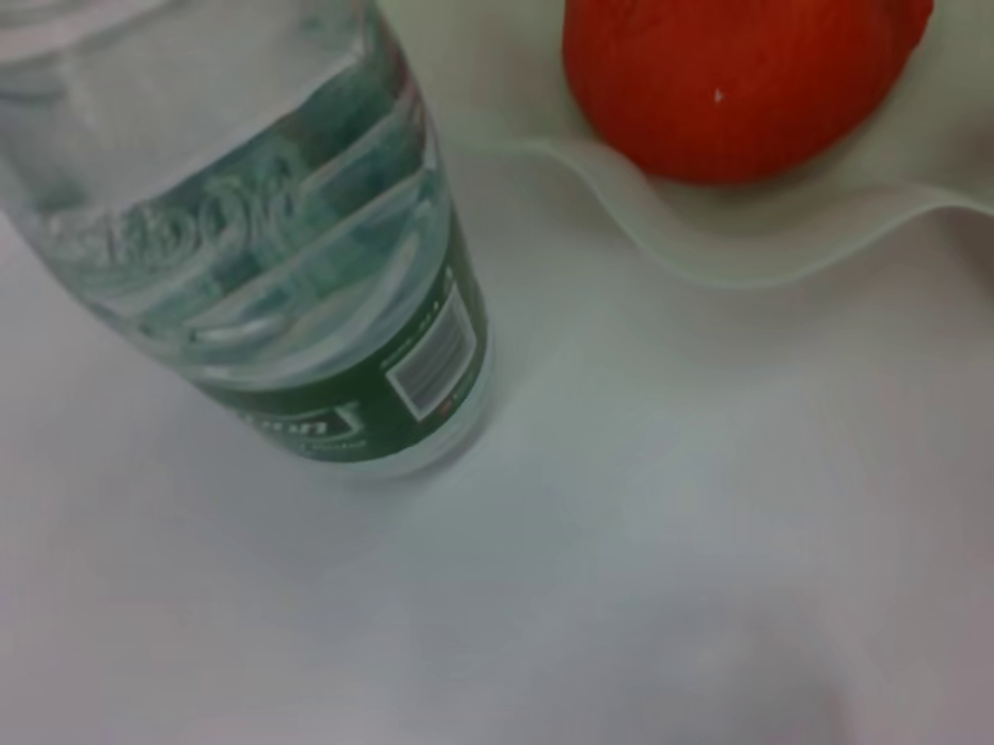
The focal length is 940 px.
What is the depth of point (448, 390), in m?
0.188
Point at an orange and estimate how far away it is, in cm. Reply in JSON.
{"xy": [730, 76], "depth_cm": 19.7}
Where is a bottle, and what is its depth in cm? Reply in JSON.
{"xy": [294, 263], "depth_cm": 12.6}
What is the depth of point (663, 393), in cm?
22.8
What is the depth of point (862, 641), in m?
0.206
